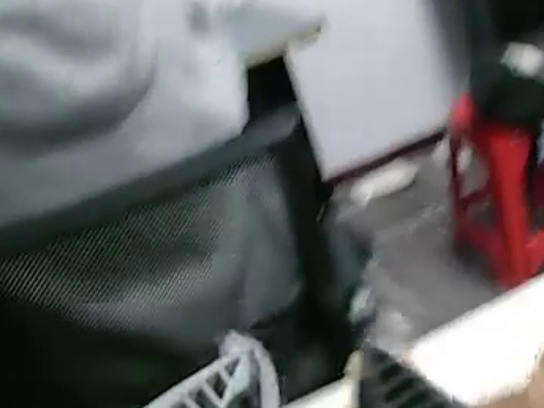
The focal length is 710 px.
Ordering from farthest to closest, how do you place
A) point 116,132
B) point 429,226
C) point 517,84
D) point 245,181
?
point 429,226 → point 517,84 → point 116,132 → point 245,181

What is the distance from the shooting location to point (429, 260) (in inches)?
73.17

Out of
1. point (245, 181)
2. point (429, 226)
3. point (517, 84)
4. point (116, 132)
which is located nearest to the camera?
point (245, 181)

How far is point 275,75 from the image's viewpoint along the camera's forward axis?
1.898 meters

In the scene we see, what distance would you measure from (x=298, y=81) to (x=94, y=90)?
1418 millimetres

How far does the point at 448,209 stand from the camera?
2.042 meters

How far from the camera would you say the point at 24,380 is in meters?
0.728

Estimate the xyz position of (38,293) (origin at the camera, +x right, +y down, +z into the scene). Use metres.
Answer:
(-0.210, 0.081, 0.653)

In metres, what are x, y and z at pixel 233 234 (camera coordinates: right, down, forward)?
(-0.038, 0.031, 0.708)

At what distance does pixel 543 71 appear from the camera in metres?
1.489

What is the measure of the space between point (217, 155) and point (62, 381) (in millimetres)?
320

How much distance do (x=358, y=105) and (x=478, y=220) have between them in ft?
1.943

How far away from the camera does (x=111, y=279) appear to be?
2.210 feet

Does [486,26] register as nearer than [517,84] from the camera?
No

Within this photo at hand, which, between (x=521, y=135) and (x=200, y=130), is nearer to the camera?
(x=200, y=130)

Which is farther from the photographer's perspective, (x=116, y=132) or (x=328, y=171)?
(x=328, y=171)

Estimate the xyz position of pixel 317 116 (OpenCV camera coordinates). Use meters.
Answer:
(0.138, -0.268, 2.184)

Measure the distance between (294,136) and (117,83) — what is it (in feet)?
0.780

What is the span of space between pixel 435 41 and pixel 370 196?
0.520 meters

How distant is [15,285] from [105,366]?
151 millimetres

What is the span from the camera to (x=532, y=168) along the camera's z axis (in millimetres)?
1632

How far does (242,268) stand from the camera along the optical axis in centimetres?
73.4

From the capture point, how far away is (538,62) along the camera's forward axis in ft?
4.974
